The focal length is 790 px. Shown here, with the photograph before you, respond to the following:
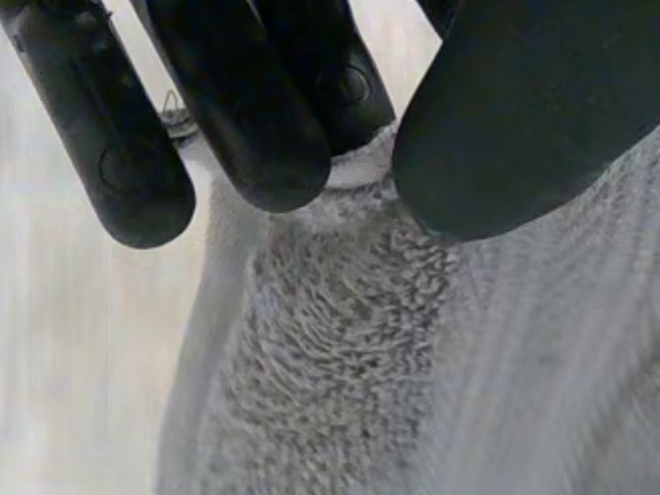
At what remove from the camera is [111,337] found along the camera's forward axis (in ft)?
1.90

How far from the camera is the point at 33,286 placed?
572mm

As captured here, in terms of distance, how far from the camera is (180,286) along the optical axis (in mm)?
582

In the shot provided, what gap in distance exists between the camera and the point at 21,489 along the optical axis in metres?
0.57

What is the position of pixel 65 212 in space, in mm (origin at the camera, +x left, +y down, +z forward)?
(189, -26, 574)

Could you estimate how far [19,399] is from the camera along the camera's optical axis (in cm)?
57.2

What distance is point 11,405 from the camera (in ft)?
1.88

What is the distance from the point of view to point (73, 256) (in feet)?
1.89

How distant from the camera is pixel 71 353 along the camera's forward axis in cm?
57.5

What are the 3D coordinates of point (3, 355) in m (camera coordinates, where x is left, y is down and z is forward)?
(0.230, 0.076, 0.571)

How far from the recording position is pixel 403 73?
59.7 centimetres

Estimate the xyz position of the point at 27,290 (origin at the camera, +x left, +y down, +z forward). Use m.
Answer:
(0.214, 0.030, 0.572)
